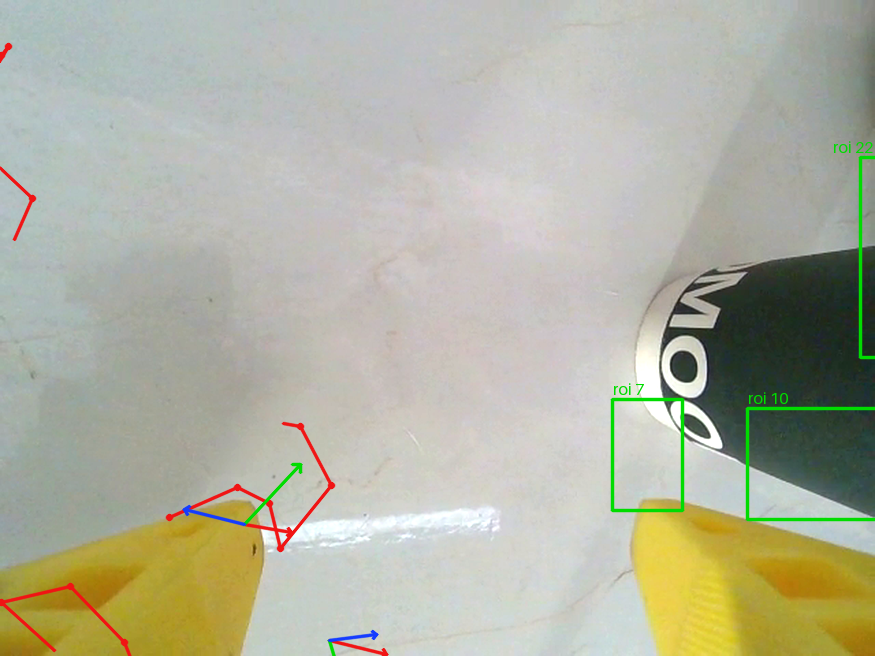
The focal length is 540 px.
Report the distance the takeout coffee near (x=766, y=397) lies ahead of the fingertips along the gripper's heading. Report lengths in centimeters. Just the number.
4.9
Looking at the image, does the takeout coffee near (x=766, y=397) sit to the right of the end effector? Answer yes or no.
yes
